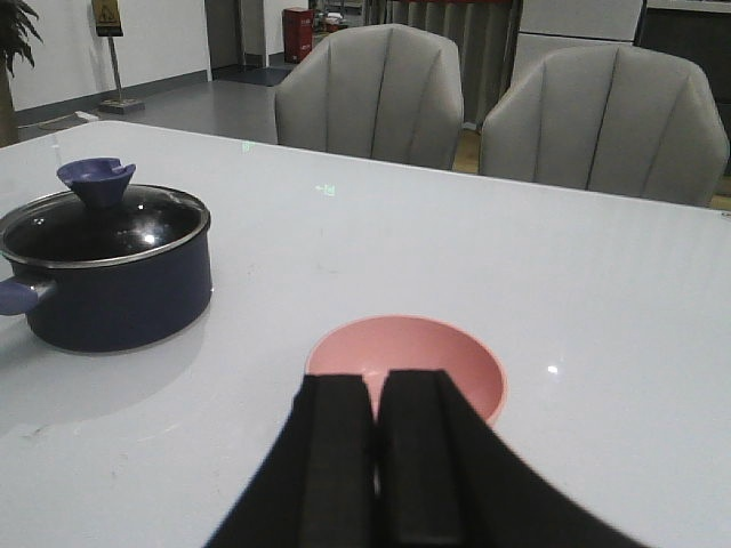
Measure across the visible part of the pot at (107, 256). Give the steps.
Real size ≈ 16.6 cm
Opposite edges: (106, 159), (106, 351)
Size in pixels = 351 - 159 = 192 px
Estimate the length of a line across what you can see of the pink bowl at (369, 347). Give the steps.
Real size ≈ 13.2 cm
Opposite edges: (309, 356), (504, 375)
Size in pixels = √((504 - 309)² + (375 - 356)²) = 196 px
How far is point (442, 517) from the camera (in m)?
0.07
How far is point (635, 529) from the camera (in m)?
0.34
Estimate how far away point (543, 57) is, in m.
1.26
